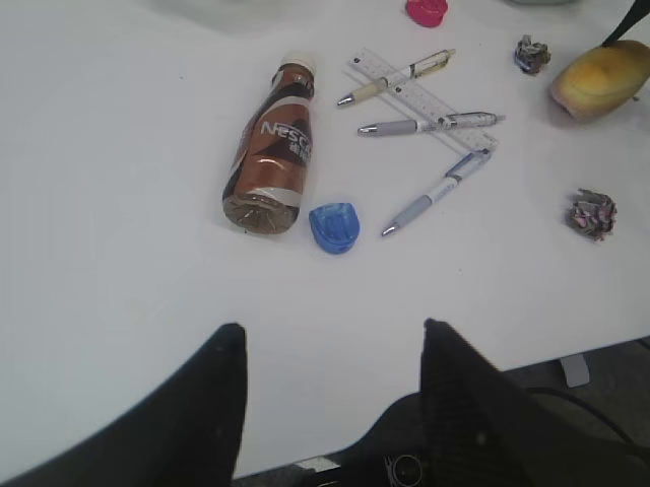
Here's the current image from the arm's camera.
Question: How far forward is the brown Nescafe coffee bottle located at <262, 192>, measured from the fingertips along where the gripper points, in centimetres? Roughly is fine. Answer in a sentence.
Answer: Measured along the approach axis, the fingertips are short of the brown Nescafe coffee bottle located at <262, 192> by 24 cm.

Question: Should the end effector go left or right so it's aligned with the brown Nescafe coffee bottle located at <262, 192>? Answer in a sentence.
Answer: With the gripper as reference, the brown Nescafe coffee bottle located at <262, 192> sits to the left.

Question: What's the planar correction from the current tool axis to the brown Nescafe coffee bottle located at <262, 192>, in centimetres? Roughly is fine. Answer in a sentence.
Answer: In the end effector's frame, pointing the fingers straight at the brown Nescafe coffee bottle located at <262, 192> calls for a shift of 5 cm to the left and 3 cm down.

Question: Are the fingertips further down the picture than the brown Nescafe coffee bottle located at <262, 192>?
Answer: Yes.

